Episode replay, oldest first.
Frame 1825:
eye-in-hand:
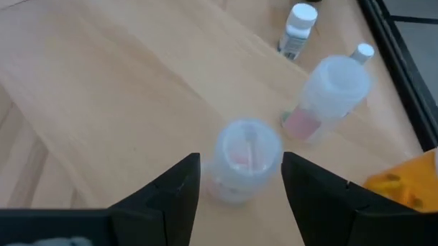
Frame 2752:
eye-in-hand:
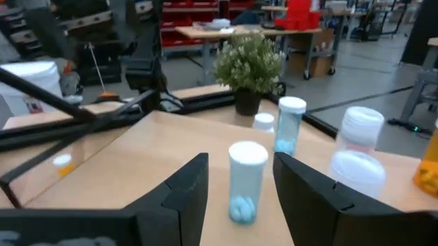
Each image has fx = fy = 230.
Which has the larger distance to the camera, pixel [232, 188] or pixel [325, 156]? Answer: pixel [325, 156]
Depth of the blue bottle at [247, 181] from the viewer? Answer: ~159 mm
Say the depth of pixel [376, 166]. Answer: ~150 mm
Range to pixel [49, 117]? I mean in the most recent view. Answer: ~624 mm
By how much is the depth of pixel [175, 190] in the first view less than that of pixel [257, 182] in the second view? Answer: 94 mm
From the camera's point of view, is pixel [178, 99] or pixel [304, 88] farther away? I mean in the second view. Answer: pixel [304, 88]
